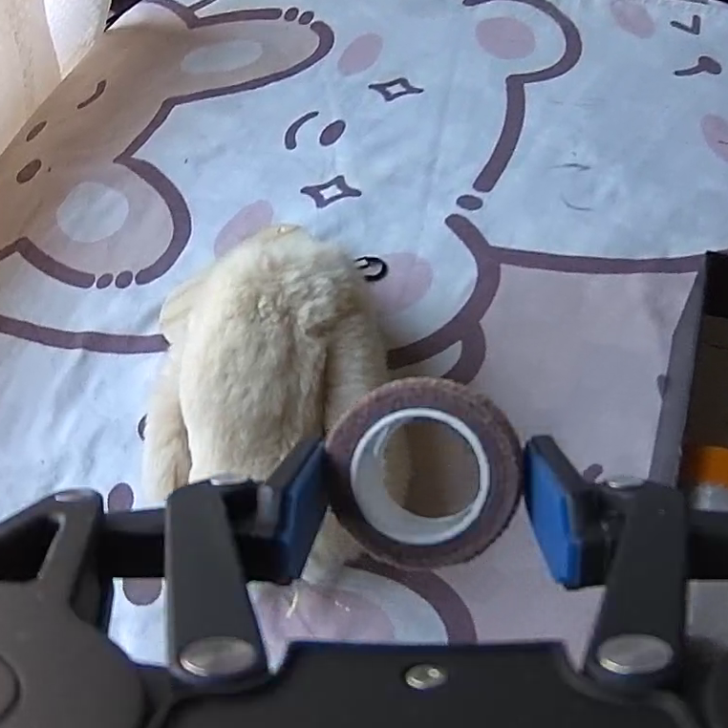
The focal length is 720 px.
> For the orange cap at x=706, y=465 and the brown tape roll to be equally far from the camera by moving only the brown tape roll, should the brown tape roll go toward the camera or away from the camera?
Away from the camera.
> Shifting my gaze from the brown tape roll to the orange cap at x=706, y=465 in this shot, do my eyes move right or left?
Right.
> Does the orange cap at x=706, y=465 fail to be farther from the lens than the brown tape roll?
No.
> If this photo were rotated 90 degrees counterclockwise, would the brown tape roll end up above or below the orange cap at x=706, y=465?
Below.
